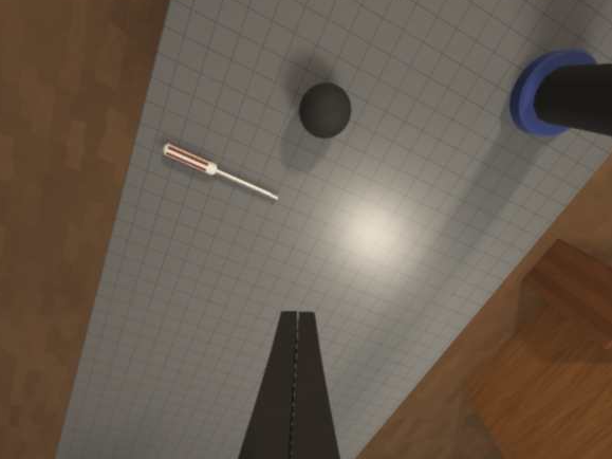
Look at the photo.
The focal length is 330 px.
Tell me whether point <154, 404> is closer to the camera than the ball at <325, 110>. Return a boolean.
false
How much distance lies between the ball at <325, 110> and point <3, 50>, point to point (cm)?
Just about 131cm.
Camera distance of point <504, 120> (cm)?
It's about 41cm away.
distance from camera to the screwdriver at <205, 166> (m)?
I'd estimate 0.39m.
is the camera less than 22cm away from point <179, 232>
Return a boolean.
false
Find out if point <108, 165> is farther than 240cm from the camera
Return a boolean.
false
